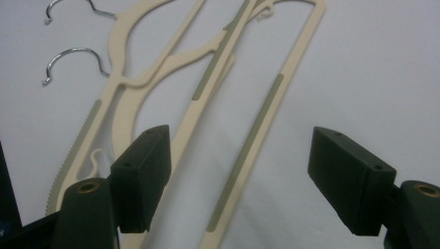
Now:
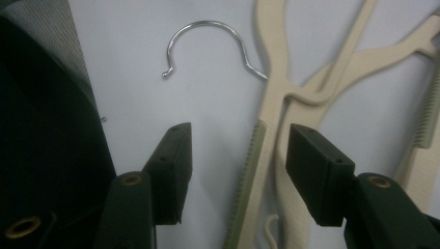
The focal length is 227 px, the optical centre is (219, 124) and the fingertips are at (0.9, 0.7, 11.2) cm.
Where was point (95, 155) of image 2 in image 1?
out of view
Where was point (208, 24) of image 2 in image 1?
[78, 50]
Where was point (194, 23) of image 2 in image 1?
[69, 50]
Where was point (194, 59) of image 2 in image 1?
[66, 72]
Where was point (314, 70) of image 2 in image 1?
[145, 69]
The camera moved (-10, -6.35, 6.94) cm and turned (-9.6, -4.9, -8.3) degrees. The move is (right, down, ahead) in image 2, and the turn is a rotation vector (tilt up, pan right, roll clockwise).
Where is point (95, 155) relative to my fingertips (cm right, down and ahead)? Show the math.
Same point in image 1: out of view, so can't triangulate
Estimated depth ≈ 12.7 cm
Right of the camera = (x − centre x) × depth ÷ focal length = (95 − 219) × 12.7 ÷ 227 = -6.9 cm
Down from the camera = (y − centre y) × depth ÷ focal length = (155 − 124) × 12.7 ÷ 227 = 1.7 cm
From the fingertips = (right, down, depth) − fingertips = (-6.9, 1.7, 12.7) − (0.9, 0.7, 11.2) = (-7.8, 1.0, 1.5) cm
Between the fingers? no
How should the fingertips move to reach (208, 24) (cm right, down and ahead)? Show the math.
Same point in image 1: (78, 50)
Lens distortion: small
With the camera's turn undone = (78, 50) rotated by (9.6, 4.9, 8.3) degrees = (109, -10)
Parallax in x = 109 − 208 = -99 px
Pixels from centre = 109 − 219 = -110 px
Depth = (focal length × move right − pixels from centre × move ahead) ÷ parallax = (227 × (-10) − (-110) × 6.94) ÷ (-99) = (-2270 − (-763.4)) ÷ (-99) = -1506.6 ÷ (-99) = 15.2 cm
Right of the camera = (x − centre x) × depth ÷ focal length = (208 − 219) × 15.2 ÷ 227 = -0.7 cm
Down from the camera = (y − centre y) × depth ÷ focal length = (24 − 124) × 15.2 ÷ 227 = -6.7 cm
From the fingertips = (right, down, depth) − fingertips = (-0.7, -6.7, 15.2) − (0.9, 0.7, 11.2) = (-1.6, -7.4, 4.0) cm
Between the fingers? no
